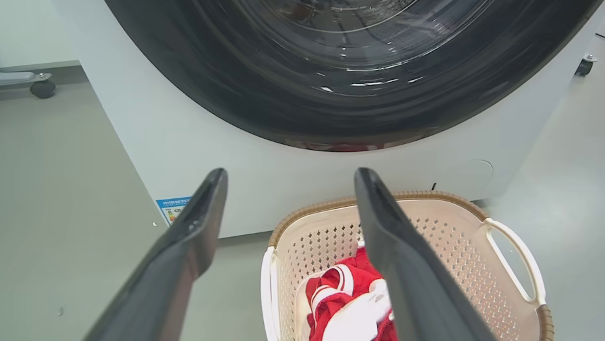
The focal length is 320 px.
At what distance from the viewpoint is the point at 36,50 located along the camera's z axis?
0.97 metres

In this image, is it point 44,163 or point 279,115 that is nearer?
point 279,115

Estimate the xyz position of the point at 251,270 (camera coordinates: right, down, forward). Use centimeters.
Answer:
(-8.7, 17.1, 54.3)

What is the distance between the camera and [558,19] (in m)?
0.33

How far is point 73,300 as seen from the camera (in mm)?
502

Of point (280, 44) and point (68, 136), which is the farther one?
point (68, 136)

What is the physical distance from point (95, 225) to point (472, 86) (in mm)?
685

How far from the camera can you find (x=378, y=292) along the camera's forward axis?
1.292 ft

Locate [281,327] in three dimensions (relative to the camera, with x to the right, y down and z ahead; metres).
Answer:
(-0.022, 0.168, 0.339)

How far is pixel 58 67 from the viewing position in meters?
1.03

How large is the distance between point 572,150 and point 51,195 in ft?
3.98

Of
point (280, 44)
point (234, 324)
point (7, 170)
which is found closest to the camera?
point (280, 44)

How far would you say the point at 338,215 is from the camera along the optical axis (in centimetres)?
44.5

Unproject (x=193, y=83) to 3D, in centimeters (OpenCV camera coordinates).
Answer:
(-11.5, -9.2, 33.3)

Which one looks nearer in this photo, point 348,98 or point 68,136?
point 348,98

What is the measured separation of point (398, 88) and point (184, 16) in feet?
0.78

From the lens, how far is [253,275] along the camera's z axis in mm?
537

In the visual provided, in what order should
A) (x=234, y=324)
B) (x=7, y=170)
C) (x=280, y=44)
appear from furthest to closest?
1. (x=7, y=170)
2. (x=234, y=324)
3. (x=280, y=44)

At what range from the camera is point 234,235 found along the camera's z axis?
1.947 feet

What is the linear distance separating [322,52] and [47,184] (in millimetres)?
710

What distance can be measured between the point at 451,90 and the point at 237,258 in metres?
0.42

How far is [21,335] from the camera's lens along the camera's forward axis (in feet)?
1.50

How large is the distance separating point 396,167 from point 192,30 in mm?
335
